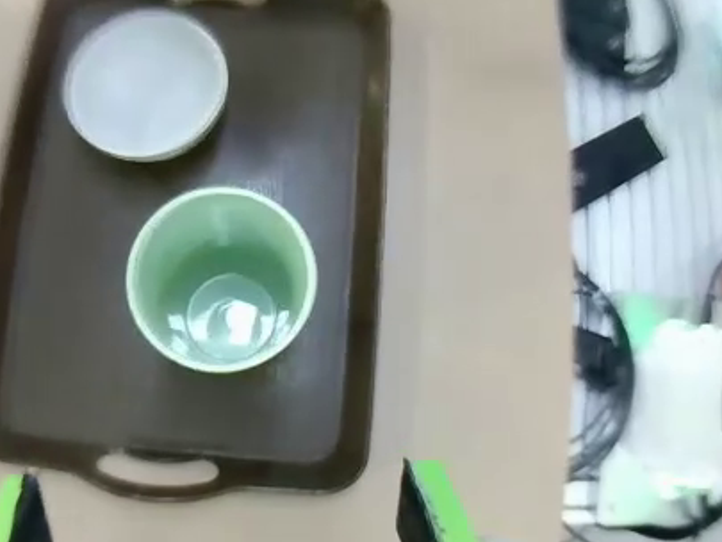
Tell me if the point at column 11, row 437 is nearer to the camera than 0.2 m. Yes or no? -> No.
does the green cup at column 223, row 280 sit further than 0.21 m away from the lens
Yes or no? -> Yes.
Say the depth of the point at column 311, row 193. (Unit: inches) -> 18.7 in.
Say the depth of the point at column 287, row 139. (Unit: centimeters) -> 48.2 cm.
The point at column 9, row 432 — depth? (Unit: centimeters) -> 40.3 cm.
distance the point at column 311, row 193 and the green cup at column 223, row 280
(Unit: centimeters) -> 9.2 cm.
